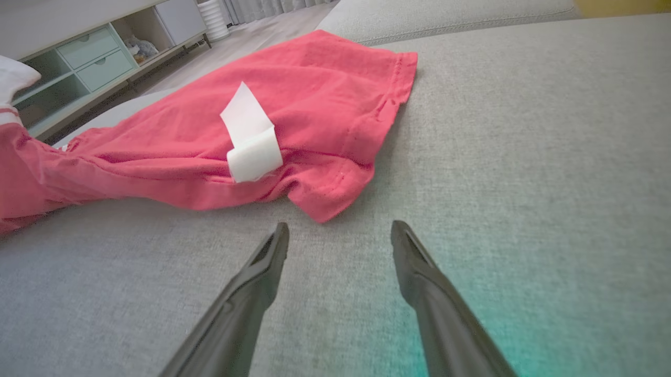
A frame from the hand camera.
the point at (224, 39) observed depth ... 279.5 centimetres
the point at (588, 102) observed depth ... 14.5 centimetres
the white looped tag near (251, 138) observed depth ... 12.9 centimetres
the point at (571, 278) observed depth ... 9.2 centimetres
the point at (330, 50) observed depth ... 19.9 centimetres
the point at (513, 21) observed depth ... 42.5 centimetres
